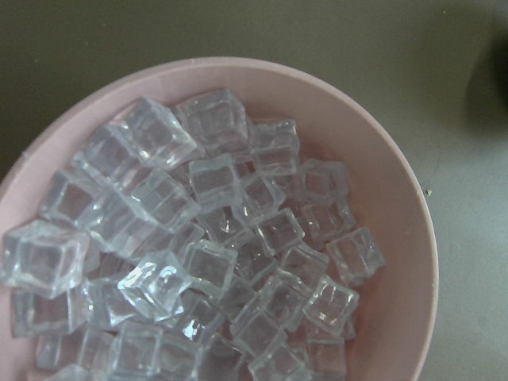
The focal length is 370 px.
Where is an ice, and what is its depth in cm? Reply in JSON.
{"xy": [44, 254], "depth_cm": 14.2}
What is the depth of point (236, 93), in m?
0.176
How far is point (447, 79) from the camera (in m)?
0.306
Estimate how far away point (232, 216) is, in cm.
20.3
